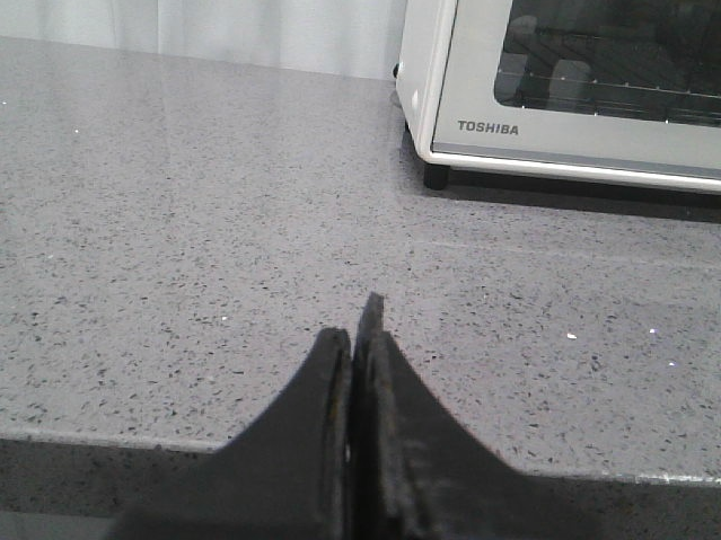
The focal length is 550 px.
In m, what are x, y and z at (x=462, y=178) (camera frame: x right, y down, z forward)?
(0.076, -0.068, 0.410)

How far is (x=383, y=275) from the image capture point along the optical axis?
0.288 m

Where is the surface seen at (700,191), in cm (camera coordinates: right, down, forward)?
(22.3, -5.2, 36.5)

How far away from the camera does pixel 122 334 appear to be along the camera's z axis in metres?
0.228

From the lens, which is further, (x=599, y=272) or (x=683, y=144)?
(x=683, y=144)

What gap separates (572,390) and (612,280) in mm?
109

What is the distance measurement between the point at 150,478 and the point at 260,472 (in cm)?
14.4

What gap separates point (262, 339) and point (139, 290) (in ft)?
0.220

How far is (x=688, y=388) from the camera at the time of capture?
23.4 cm

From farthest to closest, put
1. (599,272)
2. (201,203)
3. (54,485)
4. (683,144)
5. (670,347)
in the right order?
(683,144), (201,203), (599,272), (670,347), (54,485)

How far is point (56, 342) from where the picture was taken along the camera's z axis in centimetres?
22.0

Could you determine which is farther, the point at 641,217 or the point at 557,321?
the point at 641,217

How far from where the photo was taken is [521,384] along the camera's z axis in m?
0.225

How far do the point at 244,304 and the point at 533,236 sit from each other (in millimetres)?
191

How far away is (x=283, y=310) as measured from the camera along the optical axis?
9.96 inches

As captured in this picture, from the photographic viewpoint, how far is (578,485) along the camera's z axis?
0.624ft

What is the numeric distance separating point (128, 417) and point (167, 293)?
0.075 meters

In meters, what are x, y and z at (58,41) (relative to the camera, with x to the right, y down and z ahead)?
(-0.396, -0.300, 0.718)

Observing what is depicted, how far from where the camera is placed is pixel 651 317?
0.915 feet

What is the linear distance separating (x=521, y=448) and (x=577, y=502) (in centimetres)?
2.5

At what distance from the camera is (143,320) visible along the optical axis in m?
0.236

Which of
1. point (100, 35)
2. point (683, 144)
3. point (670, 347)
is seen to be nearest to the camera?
point (670, 347)
